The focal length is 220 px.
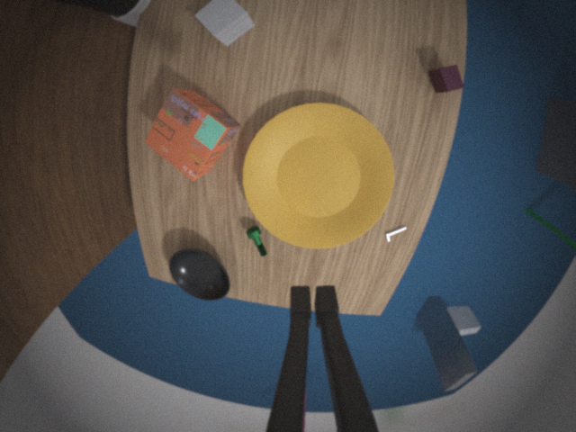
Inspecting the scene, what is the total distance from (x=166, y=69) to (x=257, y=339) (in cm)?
217.6

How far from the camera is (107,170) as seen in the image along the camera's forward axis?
1.423 ft

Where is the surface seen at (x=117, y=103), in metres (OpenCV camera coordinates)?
(-0.436, -0.286, 0.403)

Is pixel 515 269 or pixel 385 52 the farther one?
pixel 515 269

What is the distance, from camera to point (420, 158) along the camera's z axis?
0.937 ft

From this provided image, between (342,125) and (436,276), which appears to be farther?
(436,276)

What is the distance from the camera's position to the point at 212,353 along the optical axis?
2.14 meters

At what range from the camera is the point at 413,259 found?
1.40 metres

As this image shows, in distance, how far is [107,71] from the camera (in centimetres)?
32.6

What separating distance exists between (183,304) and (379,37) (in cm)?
216.9

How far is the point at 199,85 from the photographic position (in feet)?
0.86

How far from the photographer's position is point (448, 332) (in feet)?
3.88

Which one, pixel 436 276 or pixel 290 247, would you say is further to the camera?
pixel 436 276

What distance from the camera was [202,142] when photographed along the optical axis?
0.785 ft

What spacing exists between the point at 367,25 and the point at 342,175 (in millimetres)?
223

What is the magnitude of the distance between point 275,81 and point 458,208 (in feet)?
4.95

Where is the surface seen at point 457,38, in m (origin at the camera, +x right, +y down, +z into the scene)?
(0.259, -0.272, 0.192)
